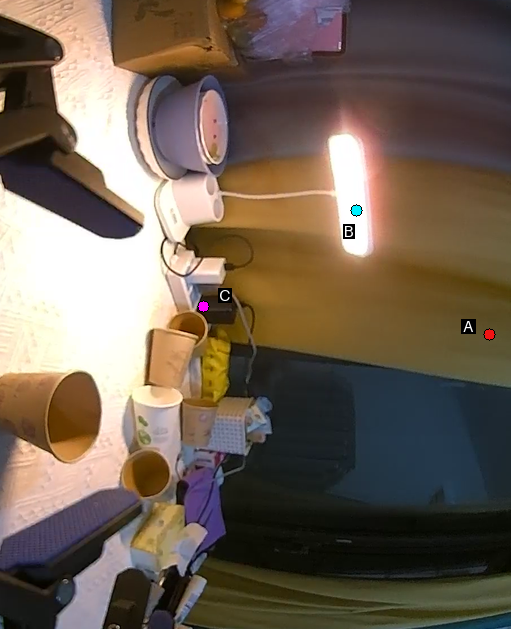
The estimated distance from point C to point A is 21 inches.
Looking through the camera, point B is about 16 inches away.
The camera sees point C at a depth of 25 inches.
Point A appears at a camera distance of 21 inches.
